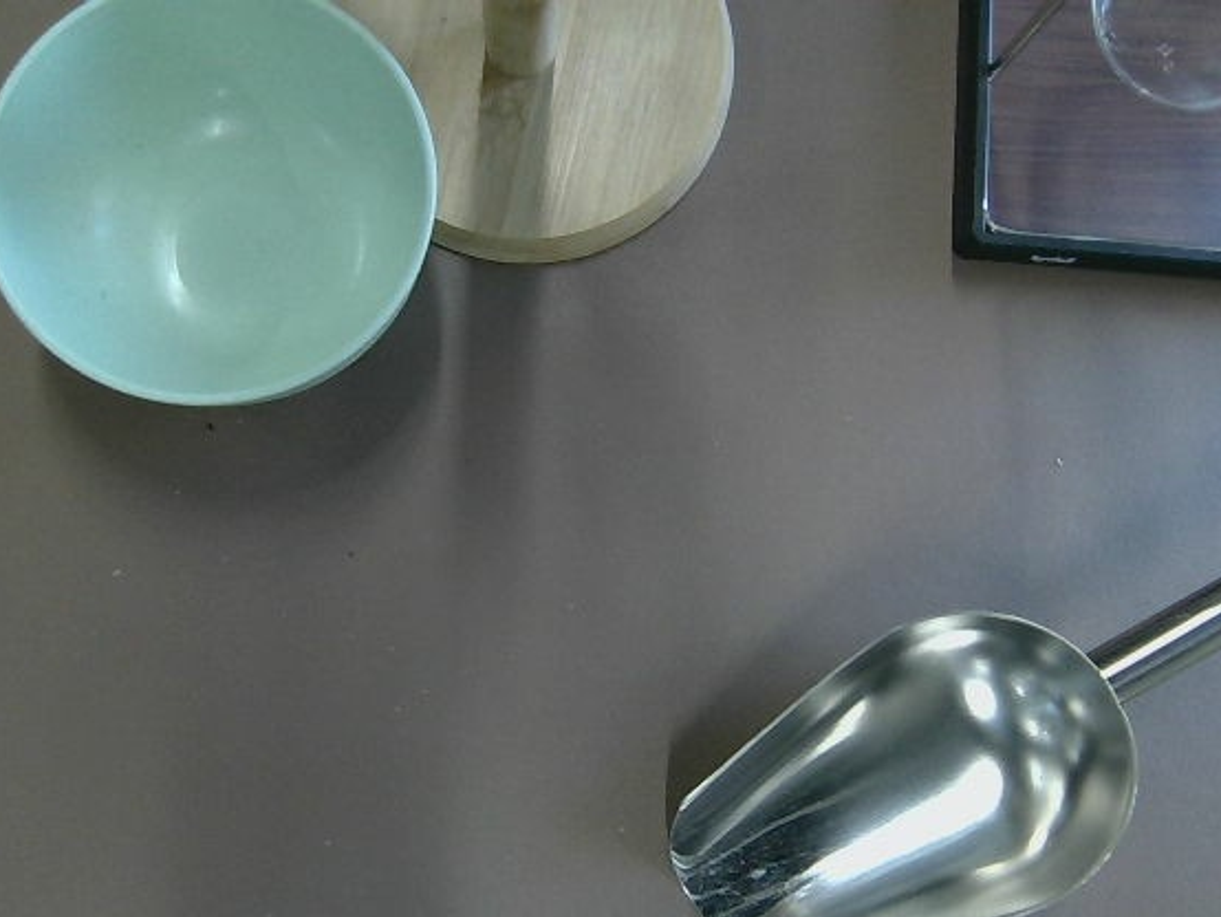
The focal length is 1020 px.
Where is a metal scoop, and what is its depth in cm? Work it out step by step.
Pixel: (948, 783)
Endpoints: (954, 615), (1049, 901)
Span in the image = √((1049 - 954)² + (901 - 615)²) = 301 px
True span ≈ 10.4 cm
Depth = focal length · true span / span in the image = 1020 · 10.4 / 301 = 35.2 cm
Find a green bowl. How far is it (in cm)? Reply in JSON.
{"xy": [208, 170], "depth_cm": 39.8}
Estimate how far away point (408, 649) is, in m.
0.383
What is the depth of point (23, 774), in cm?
37.1
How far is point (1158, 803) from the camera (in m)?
0.387
